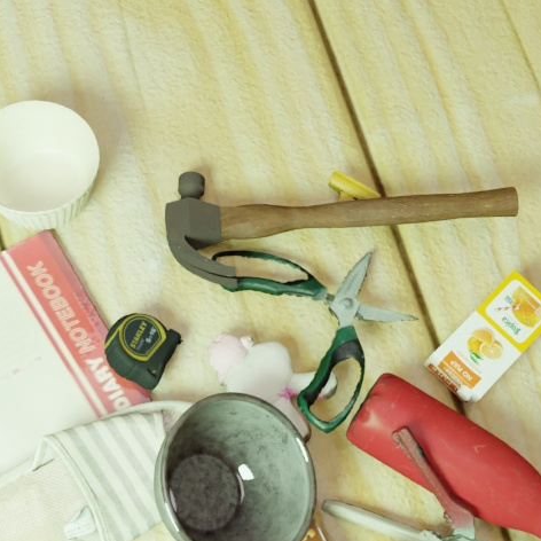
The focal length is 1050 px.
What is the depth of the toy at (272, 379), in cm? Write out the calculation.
Edges: (217, 334), (326, 399)
Actual span across the view ≈ 11.3 cm
Span in pixels = sqrt((326 - 217)^2 + (399 - 334)^2) = 127 px
Distance = focal length * actual span / span in pixels = 1050 * 11.3 / 127 = 93.4 cm
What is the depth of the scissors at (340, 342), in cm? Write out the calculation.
Edges: (233, 249), (333, 431)
Actual span across the view ≈ 18.7 cm
Span in pixels = sqrt((333 - 233)^2 + (431 - 249)^2) = 208 px
Distance = focal length * actual span / span in pixels = 1050 * 18.7 / 208 = 94.4 cm
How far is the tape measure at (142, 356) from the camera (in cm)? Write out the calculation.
Edges: (155, 317), (122, 378)
Actual span across the view ≈ 6.1 cm
Span in pixels = sqrt((155 - 122)^2 + (378 - 317)^2) = 69 px
Distance = focal length * actual span / span in pixels = 1050 * 6.1 / 69 = 92.8 cm
